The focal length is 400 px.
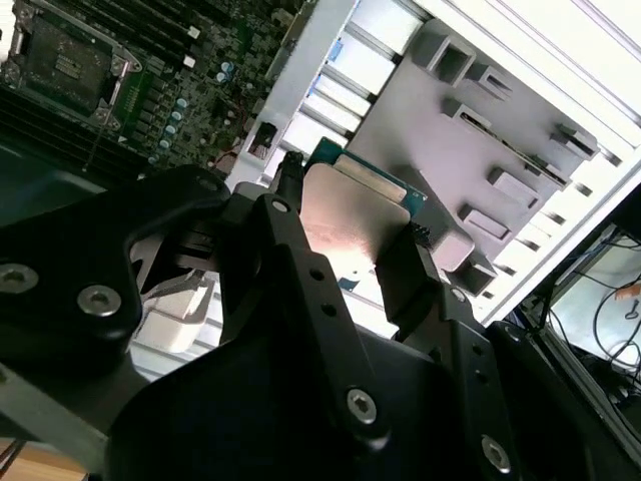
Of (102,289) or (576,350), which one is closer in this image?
(102,289)

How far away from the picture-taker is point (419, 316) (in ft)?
0.40

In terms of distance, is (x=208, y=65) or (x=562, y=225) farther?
(x=562, y=225)

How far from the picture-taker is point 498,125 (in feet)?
1.25

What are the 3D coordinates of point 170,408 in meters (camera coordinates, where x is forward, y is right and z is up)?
(0.056, -0.021, -0.024)

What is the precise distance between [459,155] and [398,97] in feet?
0.28

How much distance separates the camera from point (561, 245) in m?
0.46

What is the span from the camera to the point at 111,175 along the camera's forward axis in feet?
1.21

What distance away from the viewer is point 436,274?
0.423ft

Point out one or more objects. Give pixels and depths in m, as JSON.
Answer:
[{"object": "cpu", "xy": [353, 204], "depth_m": 0.143}]

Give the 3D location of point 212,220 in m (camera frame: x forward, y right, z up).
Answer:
(0.102, -0.027, 0.005)

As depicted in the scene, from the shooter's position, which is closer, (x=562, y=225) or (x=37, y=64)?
(x=37, y=64)

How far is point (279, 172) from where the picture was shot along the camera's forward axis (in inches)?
5.40

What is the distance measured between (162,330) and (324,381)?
9.38 inches

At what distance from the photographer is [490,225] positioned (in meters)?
0.42

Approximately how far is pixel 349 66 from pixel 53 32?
240 mm

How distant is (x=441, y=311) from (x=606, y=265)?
1.56 meters

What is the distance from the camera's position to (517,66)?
35.9 centimetres
